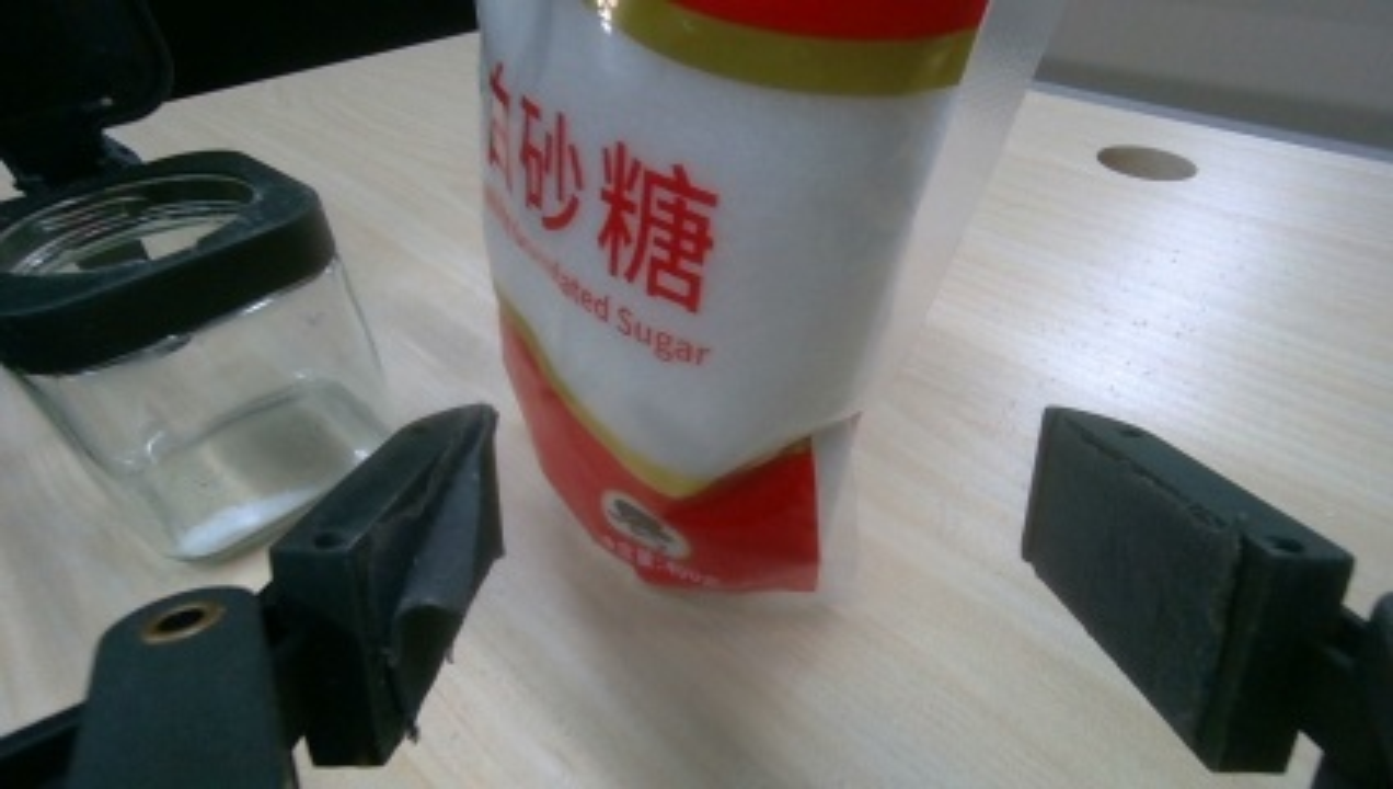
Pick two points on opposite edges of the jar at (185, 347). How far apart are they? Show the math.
Physical size: about 10.5 cm
Endpoints: (119, 171), (257, 537)
Size in the image = sqrt((257 - 119)^2 + (537 - 171)^2) = 391 px
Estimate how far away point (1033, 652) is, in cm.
17.0
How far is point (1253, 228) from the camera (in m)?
0.328
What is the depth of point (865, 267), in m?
0.106
